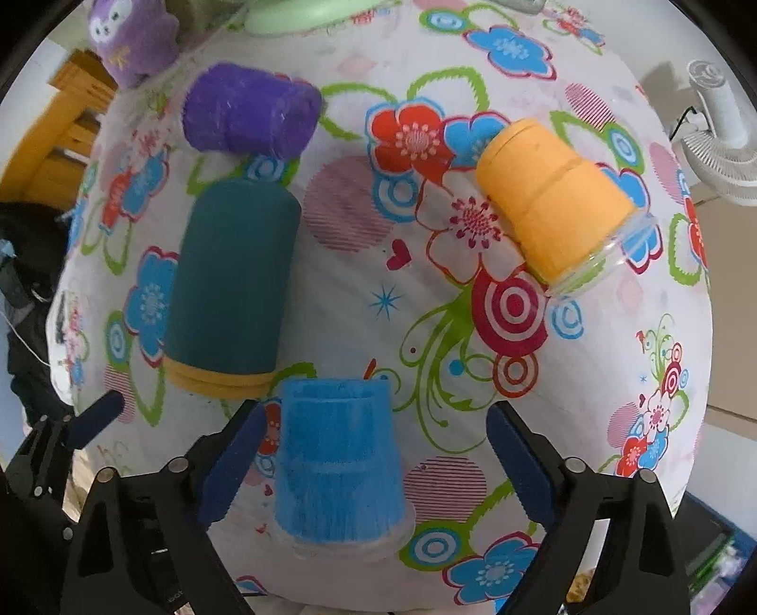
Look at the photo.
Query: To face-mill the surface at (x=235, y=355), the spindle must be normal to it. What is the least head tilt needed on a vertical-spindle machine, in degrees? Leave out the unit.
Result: 45
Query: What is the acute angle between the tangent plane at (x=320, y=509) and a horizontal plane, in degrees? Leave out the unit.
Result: 22
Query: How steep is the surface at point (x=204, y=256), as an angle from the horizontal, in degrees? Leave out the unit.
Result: 4
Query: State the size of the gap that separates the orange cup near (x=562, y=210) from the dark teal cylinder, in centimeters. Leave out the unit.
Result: 9.3
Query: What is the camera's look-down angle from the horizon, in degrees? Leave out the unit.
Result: 84
